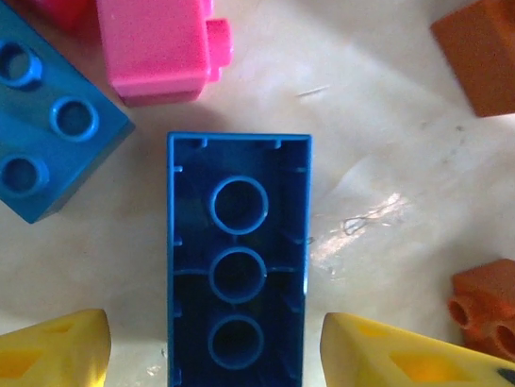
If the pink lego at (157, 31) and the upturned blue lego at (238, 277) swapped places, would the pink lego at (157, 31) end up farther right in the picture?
yes

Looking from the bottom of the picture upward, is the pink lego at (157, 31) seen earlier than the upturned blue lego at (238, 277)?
no

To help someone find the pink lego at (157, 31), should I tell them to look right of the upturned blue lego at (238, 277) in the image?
no

